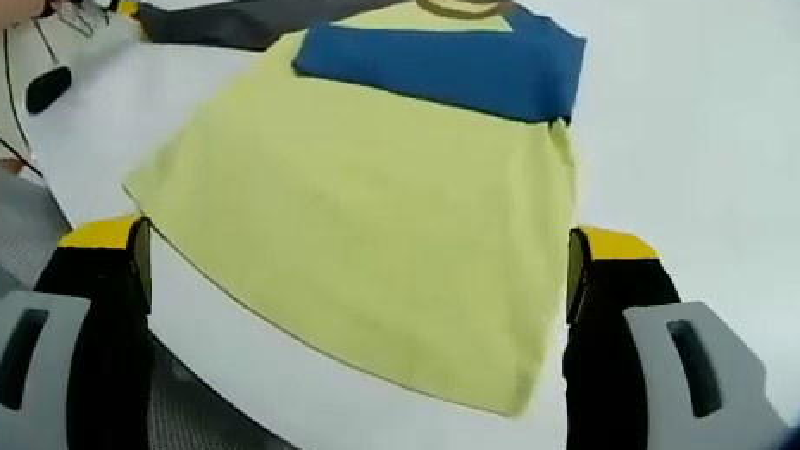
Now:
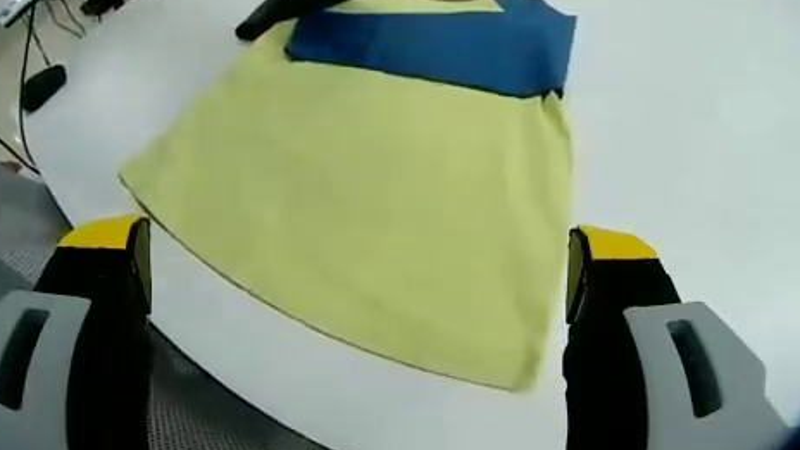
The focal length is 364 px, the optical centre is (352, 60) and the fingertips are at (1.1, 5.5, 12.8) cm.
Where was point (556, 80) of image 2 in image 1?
[563, 106]
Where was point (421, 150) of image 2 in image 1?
[425, 174]
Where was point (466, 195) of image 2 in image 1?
[468, 221]
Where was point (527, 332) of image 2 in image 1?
[521, 358]
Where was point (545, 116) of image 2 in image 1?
[551, 143]
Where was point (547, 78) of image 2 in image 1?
[555, 104]
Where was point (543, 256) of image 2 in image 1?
[541, 282]
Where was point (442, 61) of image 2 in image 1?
[450, 81]
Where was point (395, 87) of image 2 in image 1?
[402, 106]
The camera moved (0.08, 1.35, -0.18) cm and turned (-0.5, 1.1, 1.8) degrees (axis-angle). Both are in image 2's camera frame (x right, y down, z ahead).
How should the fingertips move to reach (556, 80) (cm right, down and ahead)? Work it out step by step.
In image 1: (563, 106)
Lens distortion: too large to triangulate
Estimated depth ≈ 28.5 cm
Right of the camera ≈ 17.9 cm
Down from the camera ≈ 1.7 cm
From the fingertips = (right, down, depth) - fingertips = (17.9, 1.7, 28.5) - (1.1, 5.5, 12.8) = (16.8, -3.8, 15.7) cm
Between the fingers? no
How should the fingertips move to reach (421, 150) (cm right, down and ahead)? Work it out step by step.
In image 1: (425, 174)
Lens distortion: too large to triangulate
Estimated depth ≈ 27.2 cm
Right of the camera ≈ 5.3 cm
Down from the camera ≈ 7.0 cm
From the fingertips = (right, down, depth) - fingertips = (5.3, 7.0, 27.2) - (1.1, 5.5, 12.8) = (4.2, 1.5, 14.4) cm
Between the fingers? no
